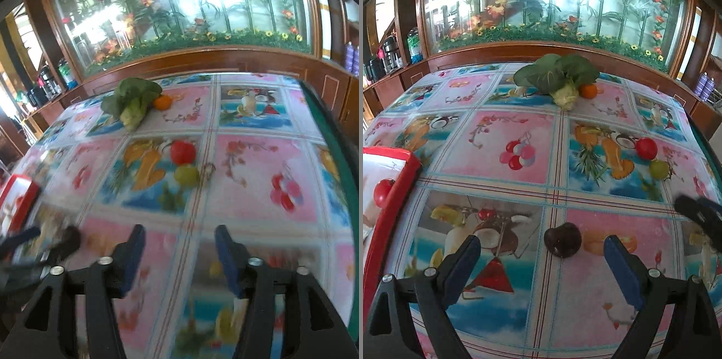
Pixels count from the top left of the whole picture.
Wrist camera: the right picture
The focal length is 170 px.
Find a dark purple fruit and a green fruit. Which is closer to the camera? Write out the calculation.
Dark purple fruit: at (562, 239), depth ≈ 12.1 cm
Green fruit: at (659, 169), depth ≈ 16.9 cm
Comparison: 12.1 < 16.9
Closer to the camera: dark purple fruit
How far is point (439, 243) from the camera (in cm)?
12.9
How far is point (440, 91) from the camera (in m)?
0.283
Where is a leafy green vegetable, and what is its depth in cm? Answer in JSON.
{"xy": [558, 74], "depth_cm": 21.1}
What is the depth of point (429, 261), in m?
0.118
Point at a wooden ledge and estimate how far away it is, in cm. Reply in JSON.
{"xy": [516, 52], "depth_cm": 79.0}
